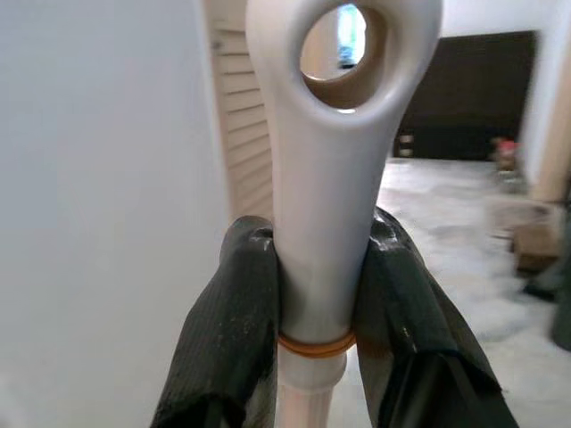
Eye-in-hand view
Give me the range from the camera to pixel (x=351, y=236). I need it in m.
Around 0.072 metres.

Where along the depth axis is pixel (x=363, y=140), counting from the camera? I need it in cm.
I'd estimate 6.1 centimetres.

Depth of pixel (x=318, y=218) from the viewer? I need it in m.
Maybe 0.069 metres.

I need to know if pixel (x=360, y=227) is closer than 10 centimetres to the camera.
Yep

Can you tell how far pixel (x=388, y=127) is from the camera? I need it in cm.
Close to 6.2 centimetres.

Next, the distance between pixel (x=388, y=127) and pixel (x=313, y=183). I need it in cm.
Just about 1.6 centimetres.

